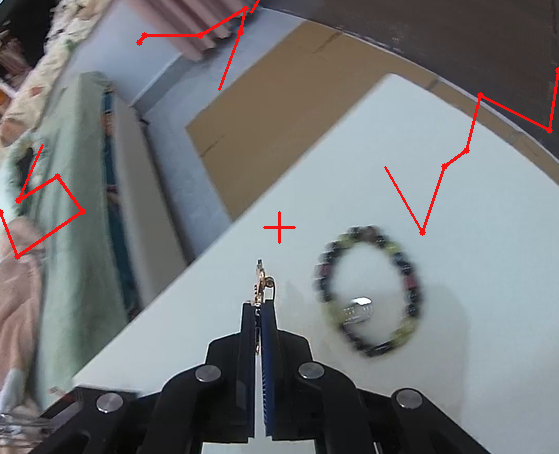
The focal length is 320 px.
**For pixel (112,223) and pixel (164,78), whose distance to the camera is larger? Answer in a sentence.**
Pixel (164,78) is further.

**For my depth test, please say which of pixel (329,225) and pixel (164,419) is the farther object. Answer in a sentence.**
The more distant is pixel (329,225).

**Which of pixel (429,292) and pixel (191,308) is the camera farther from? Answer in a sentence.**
Pixel (191,308) is further.

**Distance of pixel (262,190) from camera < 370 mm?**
no

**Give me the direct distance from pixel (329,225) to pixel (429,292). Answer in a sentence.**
The distance is about 75 mm.

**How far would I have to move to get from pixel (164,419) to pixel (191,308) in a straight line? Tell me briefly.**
Around 175 mm, point to point.

